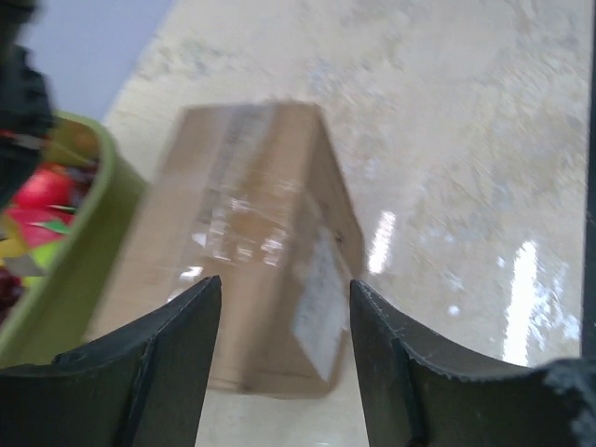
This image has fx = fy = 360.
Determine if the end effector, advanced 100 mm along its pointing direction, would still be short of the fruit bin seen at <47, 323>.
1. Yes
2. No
2
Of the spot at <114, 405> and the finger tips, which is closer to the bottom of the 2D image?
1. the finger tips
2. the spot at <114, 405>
2
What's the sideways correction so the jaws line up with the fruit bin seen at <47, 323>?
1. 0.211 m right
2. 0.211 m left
2
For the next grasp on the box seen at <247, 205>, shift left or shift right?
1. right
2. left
2
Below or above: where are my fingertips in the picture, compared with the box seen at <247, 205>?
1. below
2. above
1
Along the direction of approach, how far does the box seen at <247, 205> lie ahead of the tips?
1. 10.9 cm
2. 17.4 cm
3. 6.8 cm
3
